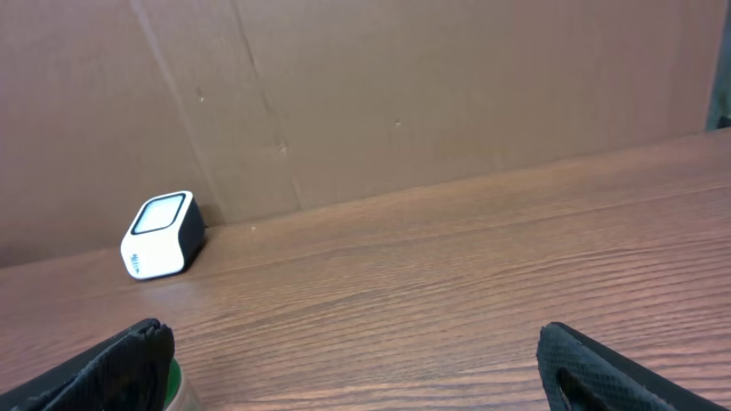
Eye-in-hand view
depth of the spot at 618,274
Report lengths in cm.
35.1 cm
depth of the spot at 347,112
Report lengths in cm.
58.9 cm
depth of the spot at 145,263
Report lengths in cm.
53.4 cm
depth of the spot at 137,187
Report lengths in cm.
66.0 cm
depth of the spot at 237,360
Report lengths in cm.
36.2 cm
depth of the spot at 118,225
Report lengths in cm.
69.7 cm
